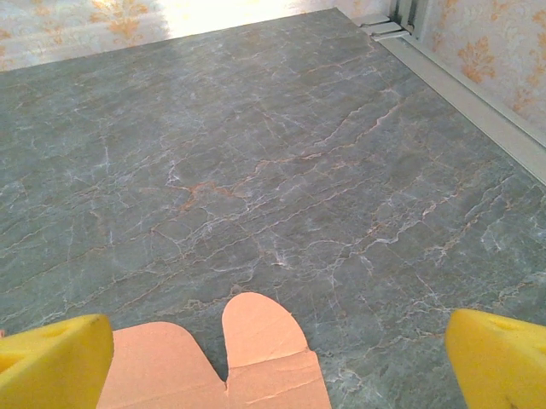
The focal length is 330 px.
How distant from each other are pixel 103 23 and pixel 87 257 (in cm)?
30.0

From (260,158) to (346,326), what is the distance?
13.2 cm

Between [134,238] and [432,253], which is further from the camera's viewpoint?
[134,238]

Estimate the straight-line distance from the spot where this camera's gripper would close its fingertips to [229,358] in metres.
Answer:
0.072

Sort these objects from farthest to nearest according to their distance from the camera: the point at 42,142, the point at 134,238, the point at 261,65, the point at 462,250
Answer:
the point at 261,65
the point at 42,142
the point at 134,238
the point at 462,250

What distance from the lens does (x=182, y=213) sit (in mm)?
213

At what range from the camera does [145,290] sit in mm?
179

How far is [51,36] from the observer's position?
0.363m

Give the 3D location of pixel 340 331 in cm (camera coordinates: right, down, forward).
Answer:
(3.0, 6.2, 15.7)

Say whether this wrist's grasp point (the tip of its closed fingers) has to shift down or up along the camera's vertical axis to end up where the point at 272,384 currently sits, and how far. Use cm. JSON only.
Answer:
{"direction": "down", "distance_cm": 4.4}

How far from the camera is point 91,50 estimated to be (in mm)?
382

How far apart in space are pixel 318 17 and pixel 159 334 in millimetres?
393

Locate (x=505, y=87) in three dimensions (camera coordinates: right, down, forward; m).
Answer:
(0.226, -0.113, 0.325)

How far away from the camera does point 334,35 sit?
0.369m

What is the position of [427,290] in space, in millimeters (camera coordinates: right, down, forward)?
(76, 45, 167)

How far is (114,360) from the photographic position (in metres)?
0.155

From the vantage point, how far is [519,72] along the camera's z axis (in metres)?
0.308

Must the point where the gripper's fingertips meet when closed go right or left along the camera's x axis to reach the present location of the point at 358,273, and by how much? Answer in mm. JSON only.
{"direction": "right", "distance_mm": 43}

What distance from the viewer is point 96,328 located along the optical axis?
0.087 metres

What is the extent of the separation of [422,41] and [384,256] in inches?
13.90

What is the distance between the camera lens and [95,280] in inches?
7.28

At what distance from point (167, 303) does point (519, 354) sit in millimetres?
152

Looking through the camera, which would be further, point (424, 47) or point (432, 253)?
point (424, 47)

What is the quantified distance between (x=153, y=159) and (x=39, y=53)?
0.250m

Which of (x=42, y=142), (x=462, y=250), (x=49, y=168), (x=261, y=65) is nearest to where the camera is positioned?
(x=462, y=250)

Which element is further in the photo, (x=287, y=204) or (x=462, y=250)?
(x=287, y=204)

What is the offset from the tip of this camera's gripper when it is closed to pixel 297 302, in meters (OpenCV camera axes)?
(0.010, 0.016, 0.075)
